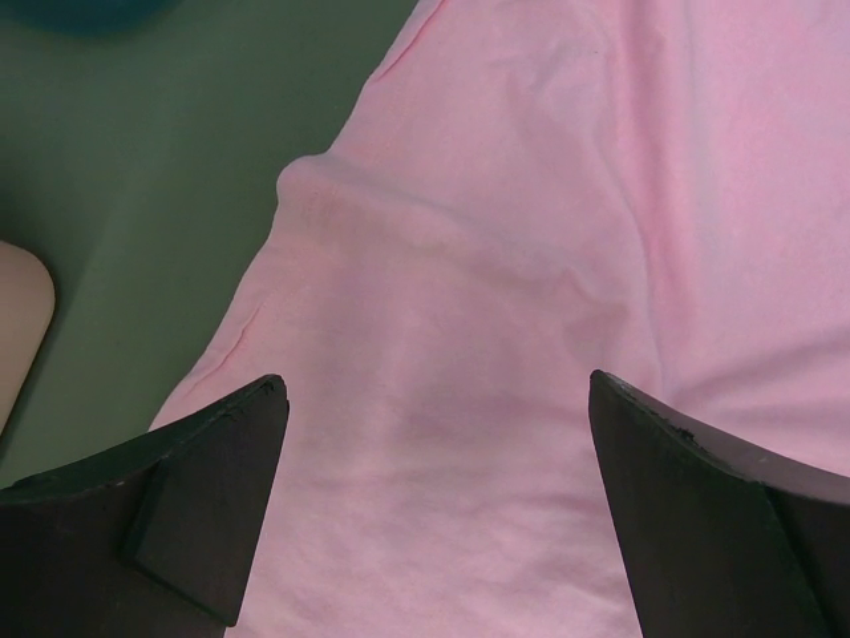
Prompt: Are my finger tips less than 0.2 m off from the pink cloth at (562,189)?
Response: yes

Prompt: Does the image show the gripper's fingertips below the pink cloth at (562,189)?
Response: yes

